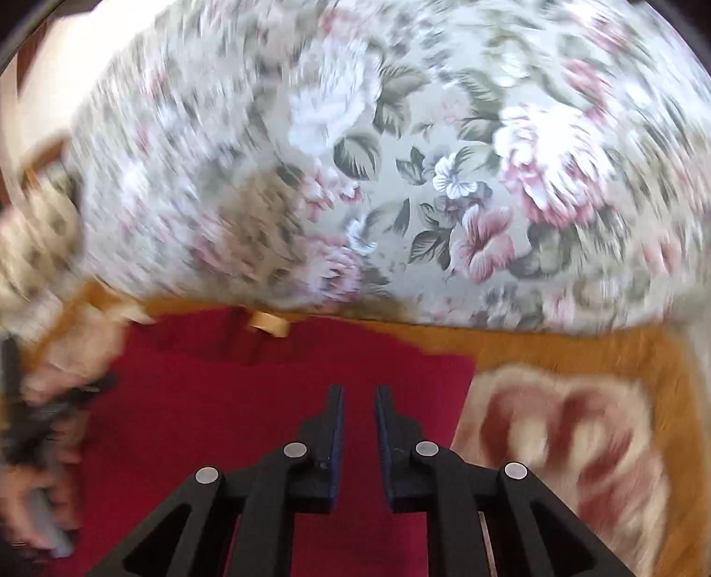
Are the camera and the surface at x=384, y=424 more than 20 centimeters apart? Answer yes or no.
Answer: no
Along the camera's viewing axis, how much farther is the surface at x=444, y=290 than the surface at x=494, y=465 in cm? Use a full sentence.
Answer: The surface at x=444, y=290 sits deeper in the scene than the surface at x=494, y=465, by 10.9 centimeters.
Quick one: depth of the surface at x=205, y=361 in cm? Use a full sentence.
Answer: The surface at x=205, y=361 sits 24.6 centimeters from the camera.
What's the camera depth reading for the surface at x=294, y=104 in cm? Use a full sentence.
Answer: Along the camera's viewing axis, the surface at x=294, y=104 is 24.6 centimeters out.
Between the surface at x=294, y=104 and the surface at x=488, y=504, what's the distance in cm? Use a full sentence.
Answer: distance from the surface at x=294, y=104 to the surface at x=488, y=504 is roughly 32.7 centimeters
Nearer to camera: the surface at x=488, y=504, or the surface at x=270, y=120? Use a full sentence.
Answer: Of the surface at x=488, y=504 and the surface at x=270, y=120, the camera is closer to the surface at x=488, y=504.
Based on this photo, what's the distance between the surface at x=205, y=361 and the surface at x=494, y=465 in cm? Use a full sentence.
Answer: The distance from the surface at x=205, y=361 to the surface at x=494, y=465 is 26.1 centimeters.
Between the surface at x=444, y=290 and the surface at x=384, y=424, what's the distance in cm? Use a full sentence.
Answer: The straight-line distance between the surface at x=444, y=290 and the surface at x=384, y=424 is 18.1 centimeters.
